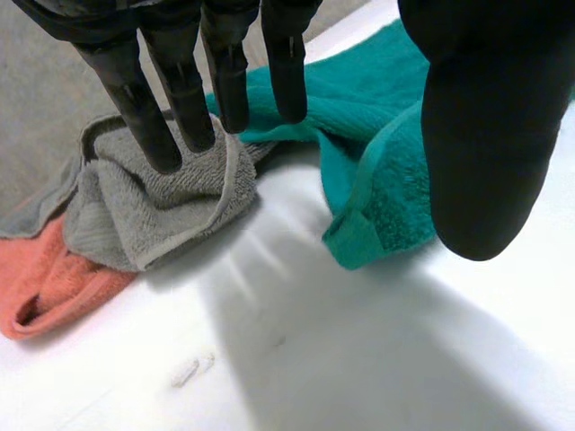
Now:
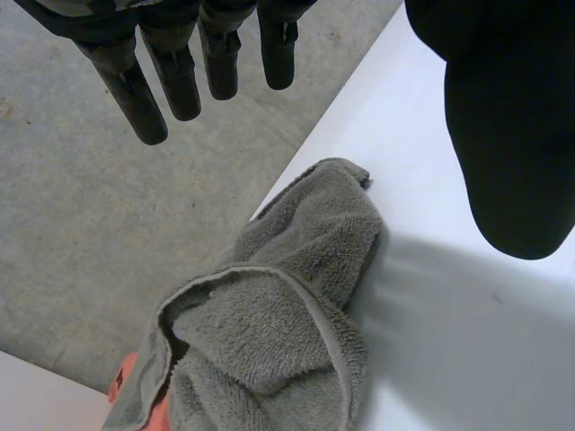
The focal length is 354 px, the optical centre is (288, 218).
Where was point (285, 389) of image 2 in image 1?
[177, 206]
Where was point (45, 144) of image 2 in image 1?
out of view
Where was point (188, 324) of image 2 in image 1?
[111, 135]
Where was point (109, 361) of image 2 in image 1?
[7, 199]
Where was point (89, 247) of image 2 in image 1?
[19, 77]
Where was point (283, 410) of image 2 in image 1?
[170, 218]
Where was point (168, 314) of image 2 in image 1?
[94, 133]
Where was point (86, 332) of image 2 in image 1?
out of view
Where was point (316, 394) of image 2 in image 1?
[200, 212]
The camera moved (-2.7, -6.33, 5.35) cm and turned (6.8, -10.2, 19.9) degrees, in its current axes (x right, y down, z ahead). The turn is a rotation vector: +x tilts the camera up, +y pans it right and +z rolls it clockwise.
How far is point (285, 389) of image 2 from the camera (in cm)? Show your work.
Match in image 1: (177, 206)
Lens distortion: small
With the camera's turn undone = (177, 206) rotated by (-6.8, 10.2, -19.9) degrees = (251, 274)
Shift in y = 274 - 389 = -115 px
Pixels from centre = 274 - 218 = 56 px
Depth = (focal length × move down - pixels from centre × move ahead) / shift = (354 × (-6.33) - 56 × 5.35) / (-115) = (-2240.82 - 299.6) / (-115) = -2540.42 / (-115) = 22.1 cm
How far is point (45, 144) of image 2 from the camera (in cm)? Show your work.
Match in image 1: out of view, so can't triangulate
Depth ≈ 54.7 cm
